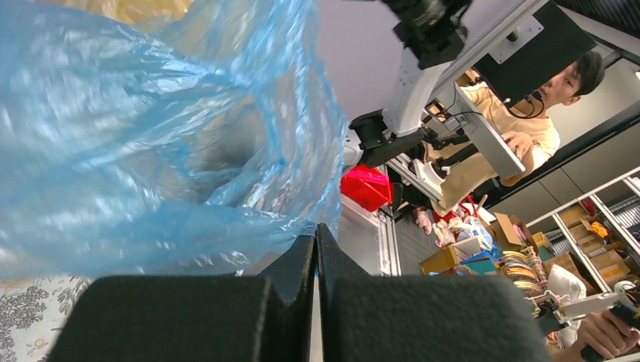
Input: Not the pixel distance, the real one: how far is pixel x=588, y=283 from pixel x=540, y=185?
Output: 1.552 m
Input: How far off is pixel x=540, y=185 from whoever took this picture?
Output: 4.202 m
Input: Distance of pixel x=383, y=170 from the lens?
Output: 1.328 m
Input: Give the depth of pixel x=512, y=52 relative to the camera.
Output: 0.791 m
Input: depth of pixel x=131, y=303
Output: 0.032 m
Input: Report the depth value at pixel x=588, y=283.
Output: 3.001 m
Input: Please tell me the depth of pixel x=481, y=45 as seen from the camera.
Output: 0.703 m
